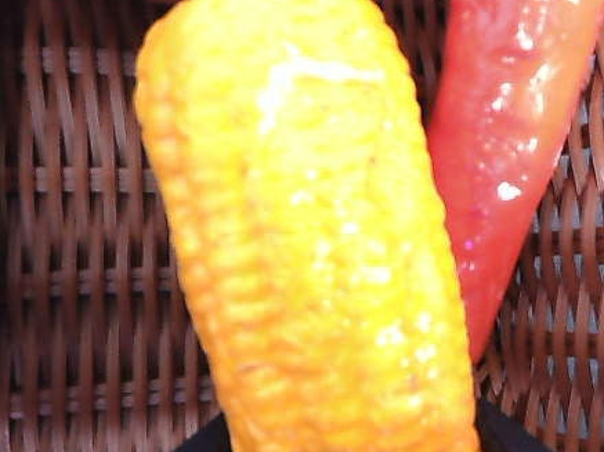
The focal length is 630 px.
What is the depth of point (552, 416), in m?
0.141
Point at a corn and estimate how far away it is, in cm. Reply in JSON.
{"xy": [324, 295], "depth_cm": 8.6}
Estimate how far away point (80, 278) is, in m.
0.140
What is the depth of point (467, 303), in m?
0.136
